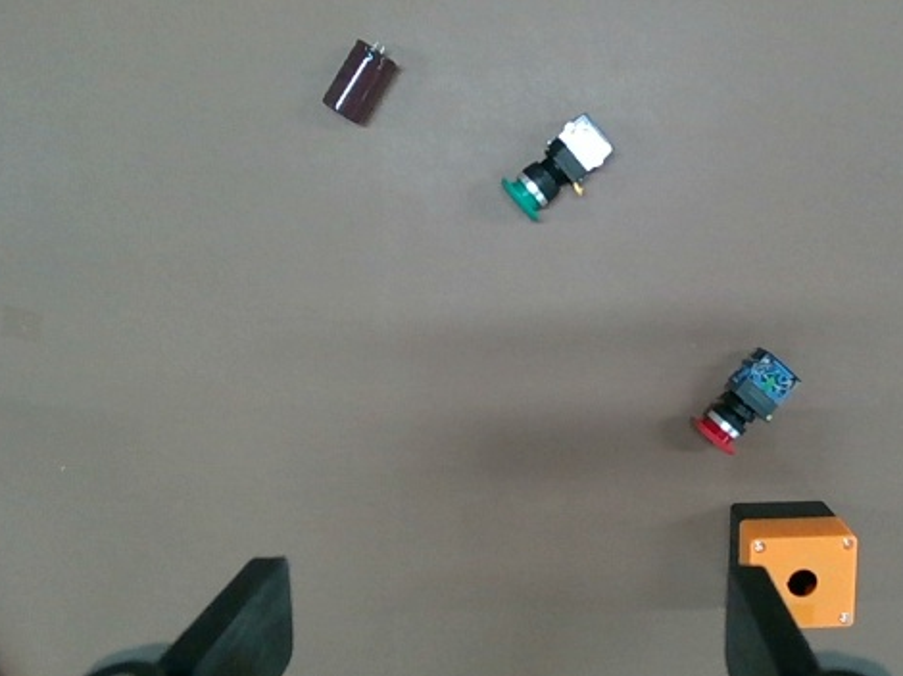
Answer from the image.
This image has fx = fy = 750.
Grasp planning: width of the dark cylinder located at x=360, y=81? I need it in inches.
1.3 inches
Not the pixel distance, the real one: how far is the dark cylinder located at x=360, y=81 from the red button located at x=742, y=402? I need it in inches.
14.1 inches
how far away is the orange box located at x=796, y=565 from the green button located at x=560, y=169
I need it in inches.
12.9 inches
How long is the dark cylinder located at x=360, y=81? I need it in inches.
2.1 inches
